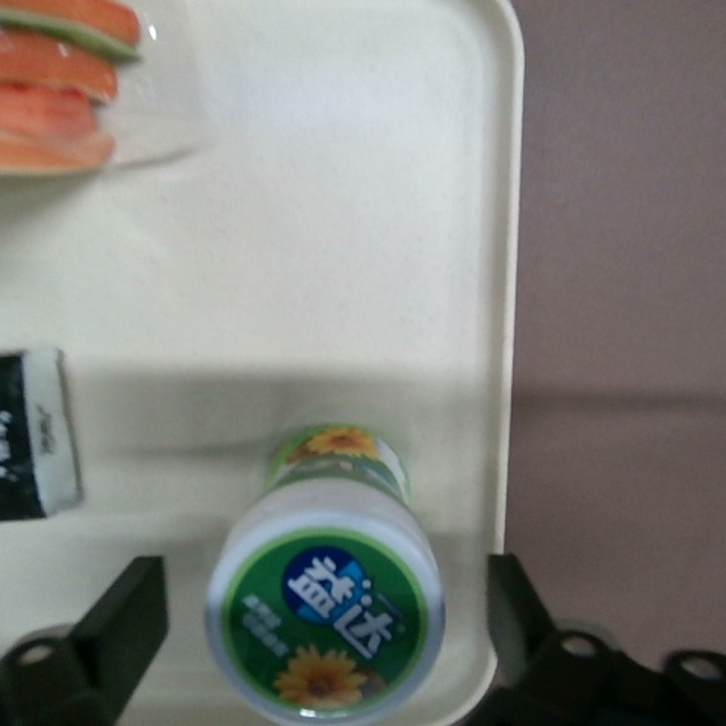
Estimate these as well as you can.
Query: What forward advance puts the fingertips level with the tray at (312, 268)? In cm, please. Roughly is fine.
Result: 5 cm
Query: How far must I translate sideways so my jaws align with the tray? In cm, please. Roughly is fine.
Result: Left 1 cm
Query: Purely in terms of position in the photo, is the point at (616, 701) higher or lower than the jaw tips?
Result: Lower
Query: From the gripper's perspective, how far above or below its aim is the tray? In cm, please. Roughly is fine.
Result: Up 8 cm
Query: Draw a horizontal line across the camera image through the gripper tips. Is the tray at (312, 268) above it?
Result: Yes
